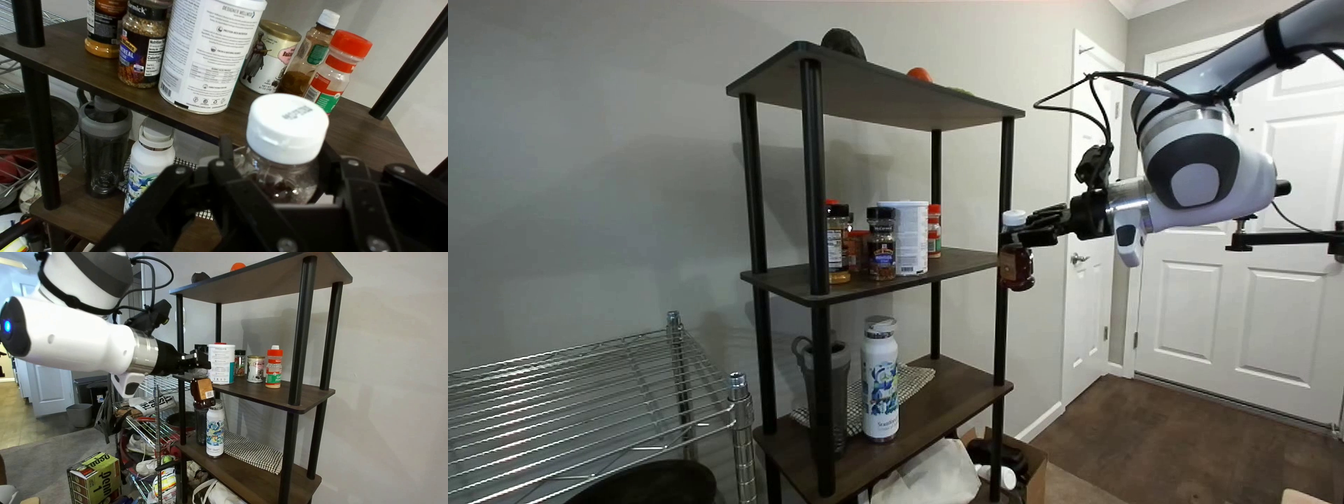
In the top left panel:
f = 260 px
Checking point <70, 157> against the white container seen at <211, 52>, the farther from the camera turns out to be point <70, 157>.
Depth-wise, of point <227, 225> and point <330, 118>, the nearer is point <227, 225>.
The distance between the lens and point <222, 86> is 31 cm.
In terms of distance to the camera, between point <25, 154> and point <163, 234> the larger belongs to point <25, 154>.
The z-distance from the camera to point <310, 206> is 10 cm.
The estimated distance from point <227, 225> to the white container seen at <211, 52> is 21 cm.
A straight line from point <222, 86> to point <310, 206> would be 23 cm long.
